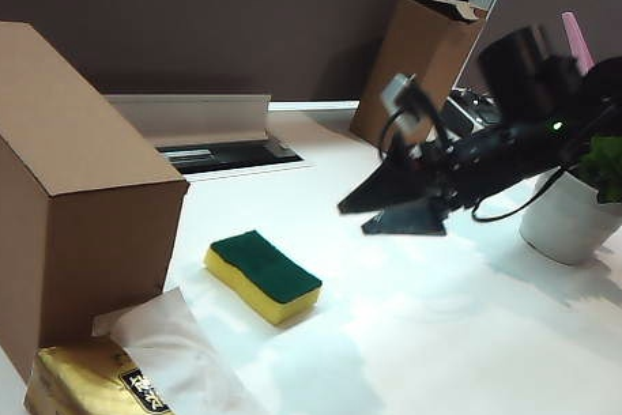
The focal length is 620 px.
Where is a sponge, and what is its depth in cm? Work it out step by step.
Pixel: (252, 267)
Edges: (216, 241), (305, 309)
Size in the image = sqrt((305 - 216)^2 + (309 - 241)^2) = 112 px
Physical size ≈ 11.3 cm
Distance = focal length * physical size / size in the image = 620 * 11.3 / 112 = 62.6 cm
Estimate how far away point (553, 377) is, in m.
0.71
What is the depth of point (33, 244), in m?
0.38
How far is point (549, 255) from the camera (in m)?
0.98
